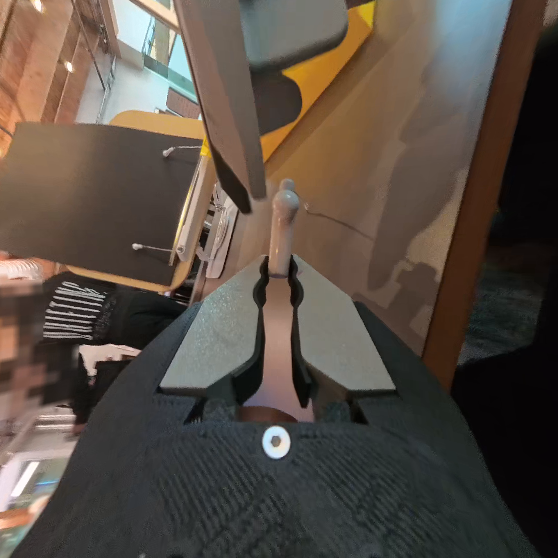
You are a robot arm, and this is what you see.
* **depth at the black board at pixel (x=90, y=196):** 44 cm
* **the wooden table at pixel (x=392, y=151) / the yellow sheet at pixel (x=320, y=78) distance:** 17 cm
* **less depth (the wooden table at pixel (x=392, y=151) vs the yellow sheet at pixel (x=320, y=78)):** the wooden table
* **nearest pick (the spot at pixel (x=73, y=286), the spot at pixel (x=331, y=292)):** the spot at pixel (x=331, y=292)
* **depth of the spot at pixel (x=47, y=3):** 371 cm
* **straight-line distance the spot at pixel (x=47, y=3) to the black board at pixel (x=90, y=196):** 627 cm
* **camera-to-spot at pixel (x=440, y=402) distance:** 6 cm
